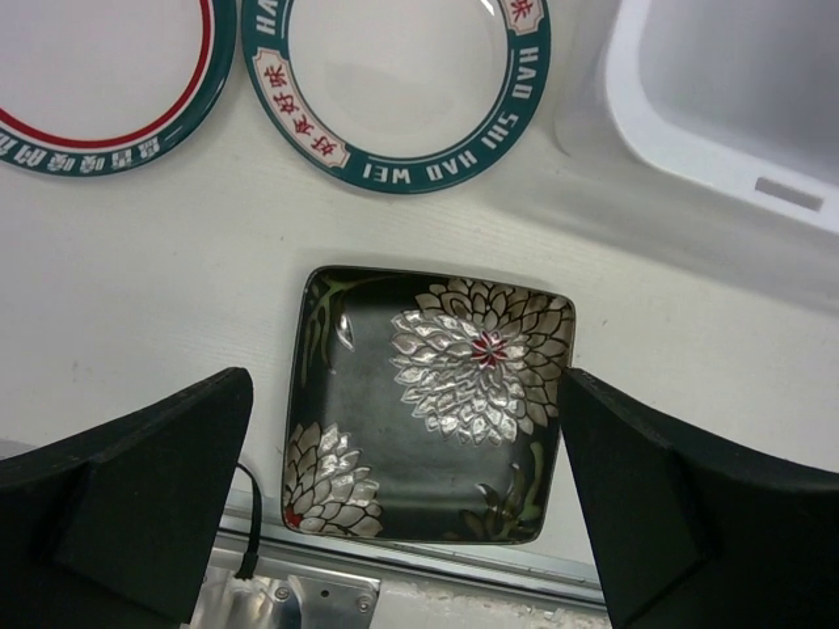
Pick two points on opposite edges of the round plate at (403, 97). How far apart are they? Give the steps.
True size ≈ 18.2 cm
Edge pixels: (260, 96), (540, 96)
Size in the image = 540 − 260 = 280 px
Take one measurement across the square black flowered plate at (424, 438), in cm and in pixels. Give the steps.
True size ≈ 19.0 cm
Edge pixels: (412, 540), (441, 277)
Size in the image = √((441 − 412)² + (540 − 277)²) = 265 px
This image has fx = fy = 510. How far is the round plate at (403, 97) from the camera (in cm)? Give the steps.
Depth = focal length × true size / size in the image = 510 × 18.2 / 280 = 33.1 cm
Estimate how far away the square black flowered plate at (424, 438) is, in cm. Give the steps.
Depth = focal length × true size / size in the image = 510 × 19.0 / 265 = 36.6 cm
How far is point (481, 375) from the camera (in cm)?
36.8
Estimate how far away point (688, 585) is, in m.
0.079
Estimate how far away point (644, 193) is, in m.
0.379
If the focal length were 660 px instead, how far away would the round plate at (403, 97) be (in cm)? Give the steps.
Depth = focal length × true size / size in the image = 660 × 18.2 / 280 = 42.9 cm
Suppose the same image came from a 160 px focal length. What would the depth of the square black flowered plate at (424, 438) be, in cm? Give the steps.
Depth = focal length × true size / size in the image = 160 × 19.0 / 265 = 11.5 cm
